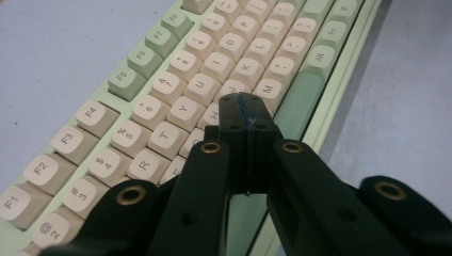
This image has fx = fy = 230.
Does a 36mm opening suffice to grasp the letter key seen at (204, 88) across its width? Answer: Yes
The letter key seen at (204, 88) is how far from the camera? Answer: About 0.139m
